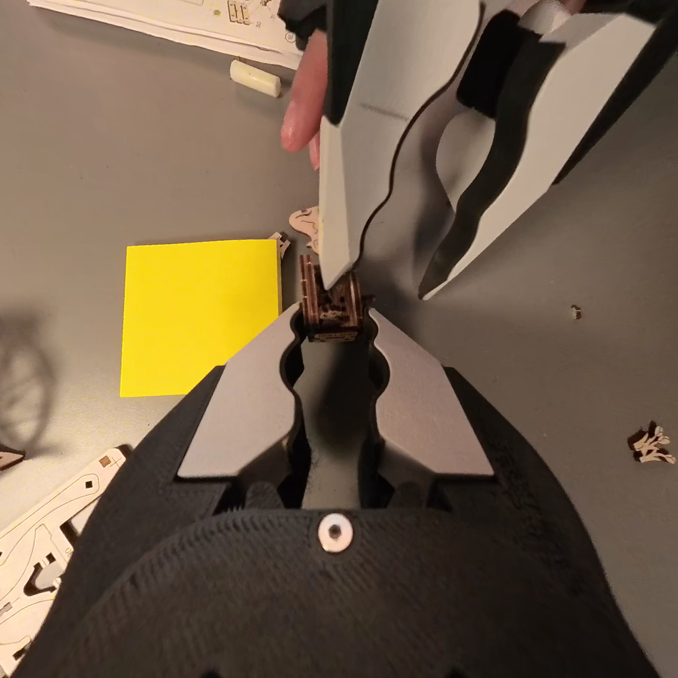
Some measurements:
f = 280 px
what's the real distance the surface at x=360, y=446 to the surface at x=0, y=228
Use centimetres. 22.2
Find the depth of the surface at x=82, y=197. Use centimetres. 15.6
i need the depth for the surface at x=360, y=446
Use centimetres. 14.6
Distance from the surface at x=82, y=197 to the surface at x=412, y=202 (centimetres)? 18.3
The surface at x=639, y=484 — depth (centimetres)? 14.9
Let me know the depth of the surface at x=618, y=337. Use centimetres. 15.9
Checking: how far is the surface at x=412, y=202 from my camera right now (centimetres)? 16.4
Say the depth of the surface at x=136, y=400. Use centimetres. 14.4
